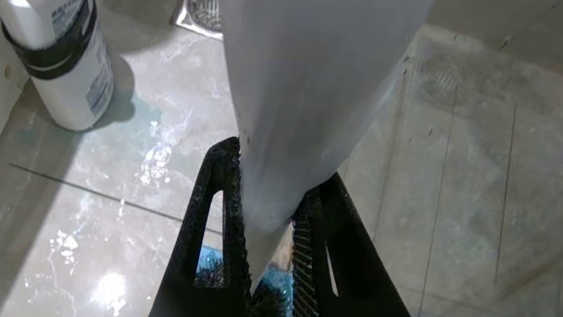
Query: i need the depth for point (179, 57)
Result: 562 mm
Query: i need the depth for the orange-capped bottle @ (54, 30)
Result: 333 mm
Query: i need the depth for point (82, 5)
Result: 356 mm
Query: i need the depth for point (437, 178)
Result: 581 mm
